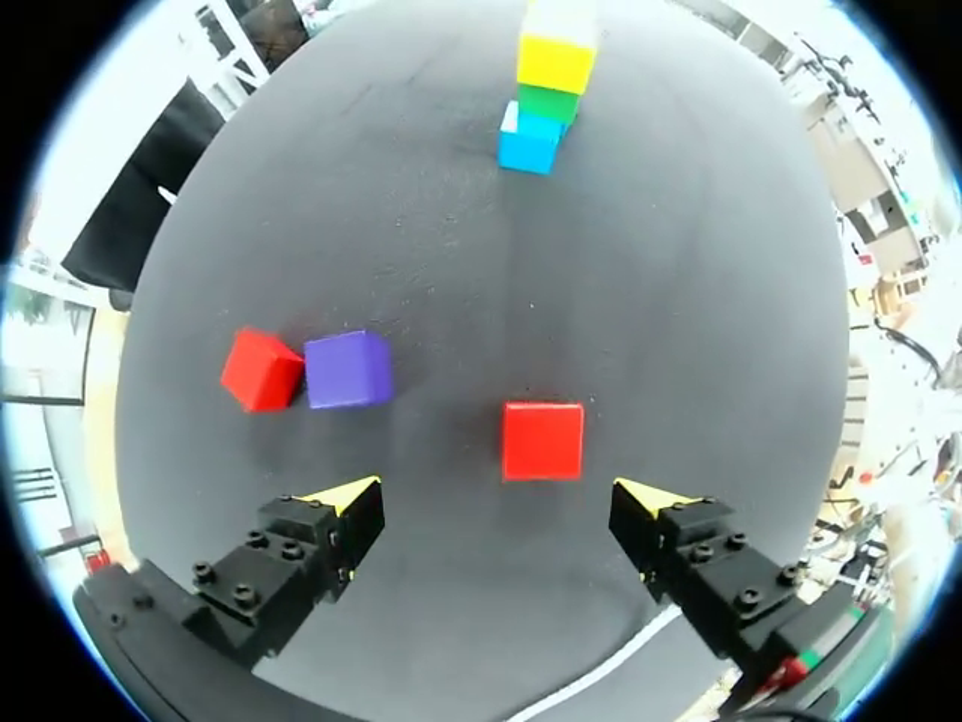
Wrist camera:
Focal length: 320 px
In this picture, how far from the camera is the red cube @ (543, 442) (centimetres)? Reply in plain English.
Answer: The depth of the red cube @ (543, 442) is 11.8 cm.
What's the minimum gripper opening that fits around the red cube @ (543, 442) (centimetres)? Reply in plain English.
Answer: Measured across, the red cube @ (543, 442) comes to 3.2 cm.
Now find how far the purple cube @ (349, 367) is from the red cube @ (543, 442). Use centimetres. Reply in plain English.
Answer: Between the red cube @ (543, 442) and the purple cube @ (349, 367), the distance is 8.2 cm.
